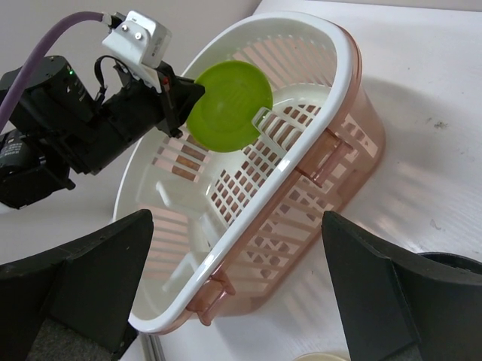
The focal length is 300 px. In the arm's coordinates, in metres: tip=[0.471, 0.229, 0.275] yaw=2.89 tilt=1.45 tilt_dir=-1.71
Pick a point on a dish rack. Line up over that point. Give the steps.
Dish rack: at (221, 213)
Going straight down, the gripper lands at: (398, 289)
Error right in the image ≈ -0.264 m
Error up in the image ≈ 0.158 m
Image right, in the arm's axes = (cos(yaw), sin(yaw)) = (cos(2.89), sin(2.89)) = (-0.969, 0.249)
Image up, in the arm's axes = (-sin(yaw), cos(yaw)) = (-0.249, -0.969)
Move = error right * image right + error up * image up = -0.264 * (-0.969, 0.249) + 0.158 * (-0.249, -0.969) = (0.216, -0.219) m
Target = tip + move = (0.471, 0.229) + (0.216, -0.219) = (0.687, 0.010) m
Length of the move = sqrt(0.216^2 + (-0.219)^2) = 0.308 m
Lined up before the move (within 0.02 m)? 0.308 >= 0.02, so no
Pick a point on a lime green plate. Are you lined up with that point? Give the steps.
Lime green plate: at (238, 89)
Going straight down, the gripper lands at: (398, 289)
Error right in the image ≈ -0.134 m
Error up in the image ≈ 0.300 m
Image right, in the arm's axes = (cos(yaw), sin(yaw)) = (cos(2.89), sin(2.89)) = (-0.969, 0.249)
Image up, in the arm's axes = (-sin(yaw), cos(yaw)) = (-0.249, -0.969)
Move = error right * image right + error up * image up = -0.134 * (-0.969, 0.249) + 0.300 * (-0.249, -0.969) = (0.055, -0.324) m
Target = tip + move = (0.471, 0.229) + (0.055, -0.324) = (0.526, -0.095) m
Length of the move = sqrt(0.055^2 + (-0.324)^2) = 0.329 m
Lined up (within 0.02 m)? 0.329 >= 0.02, so no
